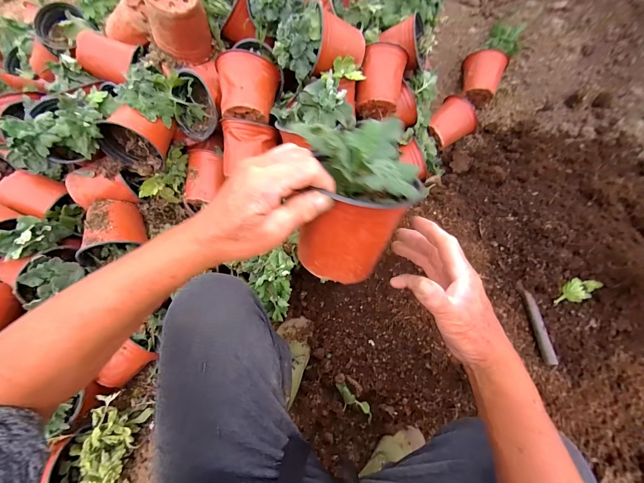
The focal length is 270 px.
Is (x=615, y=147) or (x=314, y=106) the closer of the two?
(x=314, y=106)

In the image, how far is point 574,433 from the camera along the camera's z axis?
58.1 centimetres

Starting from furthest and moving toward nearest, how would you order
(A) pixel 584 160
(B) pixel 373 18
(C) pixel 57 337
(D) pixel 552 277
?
(A) pixel 584 160, (B) pixel 373 18, (D) pixel 552 277, (C) pixel 57 337

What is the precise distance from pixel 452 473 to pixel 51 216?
36.01 inches

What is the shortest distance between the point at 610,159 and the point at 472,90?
43.6cm

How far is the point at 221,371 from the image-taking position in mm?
321

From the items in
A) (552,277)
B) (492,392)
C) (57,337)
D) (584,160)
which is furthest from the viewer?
(584,160)

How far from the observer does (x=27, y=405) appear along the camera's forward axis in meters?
0.224

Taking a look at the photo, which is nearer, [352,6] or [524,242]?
[524,242]

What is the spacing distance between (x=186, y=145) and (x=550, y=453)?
801 mm

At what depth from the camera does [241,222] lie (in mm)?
215

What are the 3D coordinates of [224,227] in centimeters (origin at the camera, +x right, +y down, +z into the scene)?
(-7.9, -1.1, 22.1)

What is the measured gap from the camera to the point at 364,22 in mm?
670

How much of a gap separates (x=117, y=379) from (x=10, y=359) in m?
0.504

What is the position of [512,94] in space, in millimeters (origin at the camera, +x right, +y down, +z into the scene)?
(630, -486, 903)

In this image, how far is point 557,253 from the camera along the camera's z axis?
21.67 inches

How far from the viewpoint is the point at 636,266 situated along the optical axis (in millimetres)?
502

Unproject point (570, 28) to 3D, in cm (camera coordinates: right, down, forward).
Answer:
(78.6, -67.2, 86.5)

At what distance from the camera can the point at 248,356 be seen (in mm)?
340

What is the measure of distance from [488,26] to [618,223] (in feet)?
2.528

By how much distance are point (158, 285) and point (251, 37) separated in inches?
23.36

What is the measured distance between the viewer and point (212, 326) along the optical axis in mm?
311
